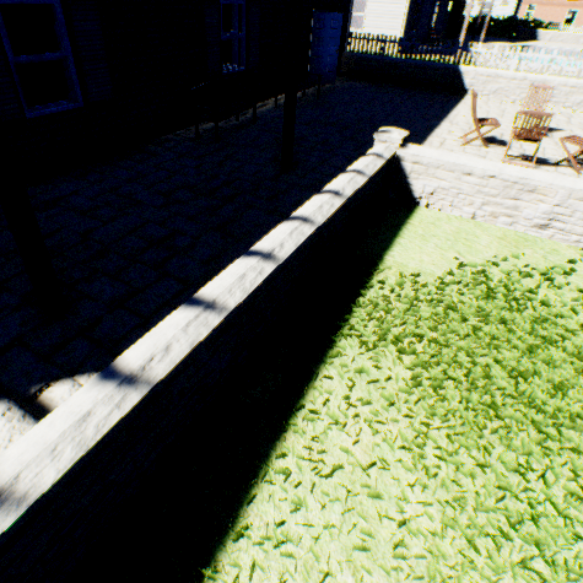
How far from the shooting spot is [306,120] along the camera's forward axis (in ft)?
32.5

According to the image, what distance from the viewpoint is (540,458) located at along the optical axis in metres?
3.32

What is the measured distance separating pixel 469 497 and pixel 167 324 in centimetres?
254

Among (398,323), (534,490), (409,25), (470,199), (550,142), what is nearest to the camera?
(534,490)

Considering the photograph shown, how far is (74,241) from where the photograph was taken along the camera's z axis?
4.96m

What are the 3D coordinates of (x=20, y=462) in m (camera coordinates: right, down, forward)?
(-1.34, 0.83, 1.97)

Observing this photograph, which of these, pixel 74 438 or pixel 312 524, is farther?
pixel 312 524

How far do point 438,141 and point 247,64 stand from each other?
5318mm

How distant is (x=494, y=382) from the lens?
3750 millimetres

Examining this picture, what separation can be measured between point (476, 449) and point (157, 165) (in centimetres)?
655

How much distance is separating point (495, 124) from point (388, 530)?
8.76 metres

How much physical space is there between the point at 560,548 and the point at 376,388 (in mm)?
1571

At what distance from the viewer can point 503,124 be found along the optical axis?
420 inches

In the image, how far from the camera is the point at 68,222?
17.4 ft

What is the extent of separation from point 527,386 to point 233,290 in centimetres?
280

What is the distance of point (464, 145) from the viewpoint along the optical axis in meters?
8.98

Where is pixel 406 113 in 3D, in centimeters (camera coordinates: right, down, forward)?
(331, -517, 1105)

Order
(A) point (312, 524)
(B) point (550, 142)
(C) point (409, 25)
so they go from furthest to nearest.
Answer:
1. (C) point (409, 25)
2. (B) point (550, 142)
3. (A) point (312, 524)

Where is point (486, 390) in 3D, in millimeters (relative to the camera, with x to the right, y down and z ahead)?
(1751, 875, 3696)

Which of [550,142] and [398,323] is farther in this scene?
[550,142]

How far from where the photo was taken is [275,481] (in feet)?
10.0

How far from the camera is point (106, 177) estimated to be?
6507mm

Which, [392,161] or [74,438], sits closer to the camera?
[74,438]
